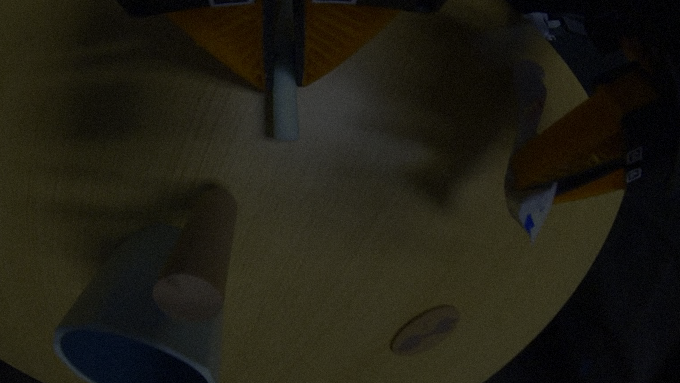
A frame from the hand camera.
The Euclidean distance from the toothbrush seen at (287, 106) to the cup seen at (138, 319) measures 12.8cm.
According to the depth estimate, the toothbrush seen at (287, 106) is 13.7cm from the camera.
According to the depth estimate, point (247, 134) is 14.8cm from the camera.
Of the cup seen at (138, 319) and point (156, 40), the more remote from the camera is point (156, 40).
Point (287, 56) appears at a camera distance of 13.0cm.
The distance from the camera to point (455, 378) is 36.6cm.
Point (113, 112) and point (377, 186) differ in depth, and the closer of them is point (113, 112).
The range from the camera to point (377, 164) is 17.8cm.
